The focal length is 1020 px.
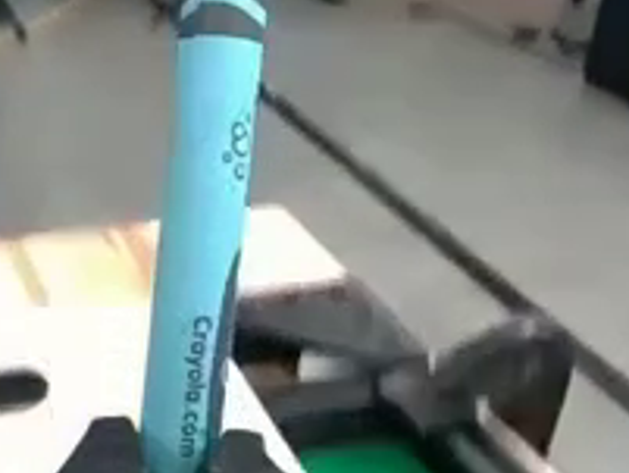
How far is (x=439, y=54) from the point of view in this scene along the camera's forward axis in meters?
3.634

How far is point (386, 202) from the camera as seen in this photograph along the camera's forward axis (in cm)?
251.9

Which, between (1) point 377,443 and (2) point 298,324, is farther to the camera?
(2) point 298,324

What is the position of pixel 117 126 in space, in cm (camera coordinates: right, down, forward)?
(-55.3, -30.7, 282.2)

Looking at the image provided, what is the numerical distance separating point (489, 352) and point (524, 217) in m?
2.172

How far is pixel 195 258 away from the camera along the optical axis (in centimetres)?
10.1

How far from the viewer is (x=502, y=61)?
3597 mm

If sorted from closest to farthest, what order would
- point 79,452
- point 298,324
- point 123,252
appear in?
point 79,452 → point 298,324 → point 123,252

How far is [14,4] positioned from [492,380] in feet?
12.784

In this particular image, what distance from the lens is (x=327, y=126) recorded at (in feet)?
9.655

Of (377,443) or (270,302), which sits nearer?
(377,443)

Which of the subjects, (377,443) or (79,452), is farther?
(377,443)

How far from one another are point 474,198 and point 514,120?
23.86 inches

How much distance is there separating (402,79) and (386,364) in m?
3.047

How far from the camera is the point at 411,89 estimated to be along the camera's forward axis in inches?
130.06

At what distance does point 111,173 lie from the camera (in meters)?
2.528

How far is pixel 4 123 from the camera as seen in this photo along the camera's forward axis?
2781mm

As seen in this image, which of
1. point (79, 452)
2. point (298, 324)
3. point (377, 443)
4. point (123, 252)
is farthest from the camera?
point (123, 252)

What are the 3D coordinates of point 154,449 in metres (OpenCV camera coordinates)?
(-0.016, 0.021, 0.099)

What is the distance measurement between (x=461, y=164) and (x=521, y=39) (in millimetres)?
1268

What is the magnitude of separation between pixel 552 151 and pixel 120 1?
2002mm

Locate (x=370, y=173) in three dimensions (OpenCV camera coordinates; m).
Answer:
(0.127, -0.154, 2.666)

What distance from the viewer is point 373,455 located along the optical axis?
0.361 meters
